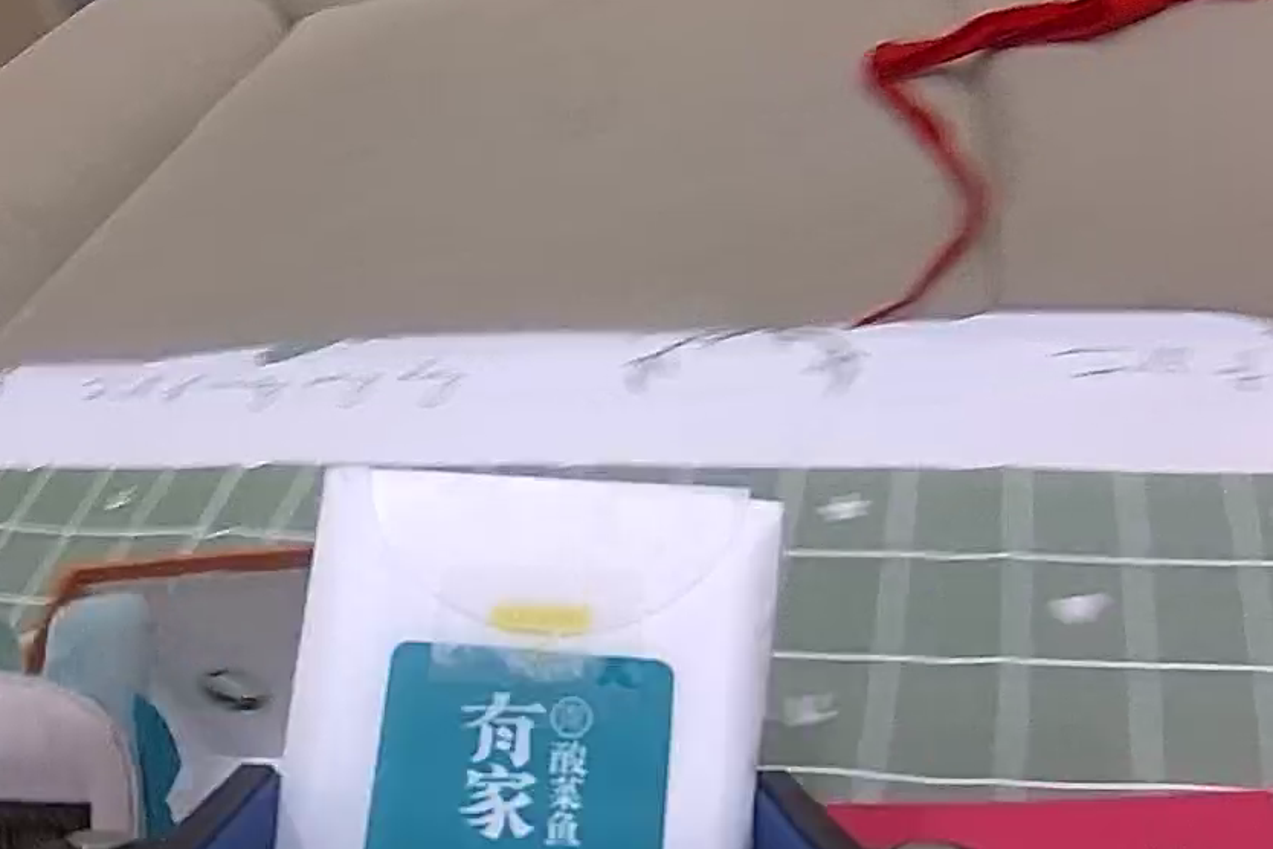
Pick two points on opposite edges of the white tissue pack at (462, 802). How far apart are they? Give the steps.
Actual span: about 5.9 cm
Edges: (281, 795), (750, 815)
Span in the image = sqrt((750 - 281)^2 + (815 - 795)^2) = 469 px
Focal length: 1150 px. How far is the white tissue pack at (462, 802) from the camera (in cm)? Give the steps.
Distance from the camera = focal length * actual span / span in the image = 1150 * 5.9 / 469 = 14.5 cm
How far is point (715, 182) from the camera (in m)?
0.64
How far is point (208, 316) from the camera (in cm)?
71.0
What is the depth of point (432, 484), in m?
0.16
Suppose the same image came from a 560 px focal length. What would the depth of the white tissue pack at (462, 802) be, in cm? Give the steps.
Distance from the camera = focal length * actual span / span in the image = 560 * 5.9 / 469 = 7.0 cm
